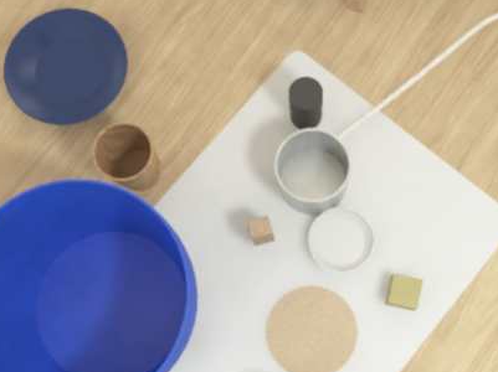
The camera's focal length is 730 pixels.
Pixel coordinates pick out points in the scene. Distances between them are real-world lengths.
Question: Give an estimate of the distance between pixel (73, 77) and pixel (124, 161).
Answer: About 12.4 centimetres.

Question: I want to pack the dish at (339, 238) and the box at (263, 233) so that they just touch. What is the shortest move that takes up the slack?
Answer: About 3.8 centimetres.

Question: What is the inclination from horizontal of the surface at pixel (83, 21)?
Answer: About 26 degrees.

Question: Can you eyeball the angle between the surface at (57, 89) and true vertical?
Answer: About 90 degrees.

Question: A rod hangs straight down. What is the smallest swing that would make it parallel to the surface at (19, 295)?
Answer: About 18 degrees.

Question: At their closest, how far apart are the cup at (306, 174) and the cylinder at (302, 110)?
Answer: About 2.1 centimetres.

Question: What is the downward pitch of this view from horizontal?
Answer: About 76 degrees.

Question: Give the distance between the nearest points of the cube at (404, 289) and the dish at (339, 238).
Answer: About 3.1 centimetres.

